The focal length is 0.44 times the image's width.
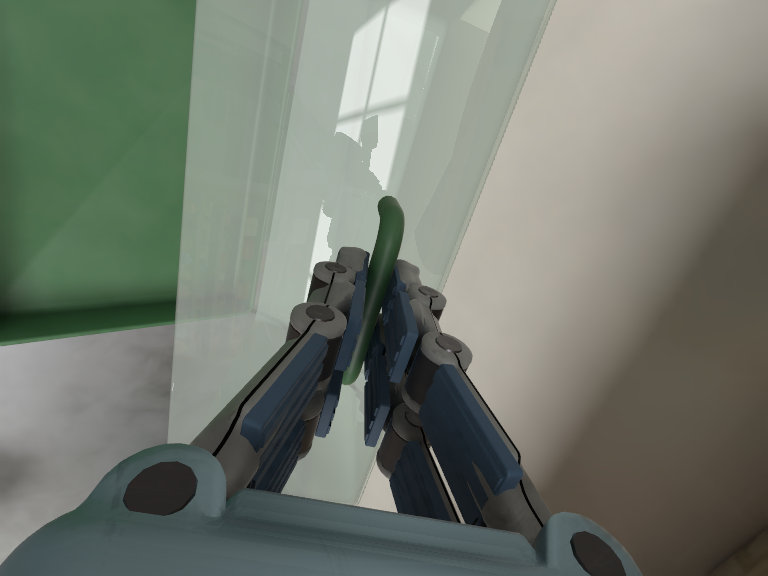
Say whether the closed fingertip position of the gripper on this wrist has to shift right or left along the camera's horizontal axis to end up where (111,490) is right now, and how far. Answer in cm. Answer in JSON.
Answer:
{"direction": "left", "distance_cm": 2.5}

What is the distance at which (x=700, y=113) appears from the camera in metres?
0.225

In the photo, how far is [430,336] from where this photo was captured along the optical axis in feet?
0.328

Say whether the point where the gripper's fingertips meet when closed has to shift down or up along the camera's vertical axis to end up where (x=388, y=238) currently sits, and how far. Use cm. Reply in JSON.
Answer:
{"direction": "up", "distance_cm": 3.3}

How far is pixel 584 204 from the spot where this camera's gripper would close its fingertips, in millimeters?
231

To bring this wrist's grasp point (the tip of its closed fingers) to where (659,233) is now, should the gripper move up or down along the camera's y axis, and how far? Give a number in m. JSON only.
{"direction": "up", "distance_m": 0.052}

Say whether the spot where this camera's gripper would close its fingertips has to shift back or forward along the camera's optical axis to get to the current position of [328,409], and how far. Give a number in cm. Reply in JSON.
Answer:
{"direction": "back", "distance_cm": 3.6}

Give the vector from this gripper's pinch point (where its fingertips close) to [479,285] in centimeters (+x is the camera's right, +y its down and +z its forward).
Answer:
(10.8, -1.6, 22.4)

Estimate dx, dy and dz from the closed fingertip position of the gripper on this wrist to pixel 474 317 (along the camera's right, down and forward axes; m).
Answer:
(0.106, 0.018, 0.236)

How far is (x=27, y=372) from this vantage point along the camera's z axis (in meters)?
0.362

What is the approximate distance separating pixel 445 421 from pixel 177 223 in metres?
0.395

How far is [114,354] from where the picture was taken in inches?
16.17

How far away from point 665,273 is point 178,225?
1.470 ft

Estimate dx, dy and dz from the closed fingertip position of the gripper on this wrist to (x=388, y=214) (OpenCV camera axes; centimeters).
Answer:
(0.9, -4.2, -1.1)

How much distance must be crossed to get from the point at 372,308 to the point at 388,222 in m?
0.035

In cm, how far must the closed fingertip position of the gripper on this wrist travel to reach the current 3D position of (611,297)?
23.1

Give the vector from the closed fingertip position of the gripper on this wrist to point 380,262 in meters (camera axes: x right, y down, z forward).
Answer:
(0.006, -0.024, -0.011)

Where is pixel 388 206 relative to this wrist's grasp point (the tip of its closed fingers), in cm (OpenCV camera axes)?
(0.9, -4.6, -0.6)

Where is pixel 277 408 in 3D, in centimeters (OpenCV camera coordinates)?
(-1.9, 2.2, 6.3)

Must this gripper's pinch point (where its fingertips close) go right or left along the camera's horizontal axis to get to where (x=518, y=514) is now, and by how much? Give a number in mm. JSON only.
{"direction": "right", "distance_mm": 32}
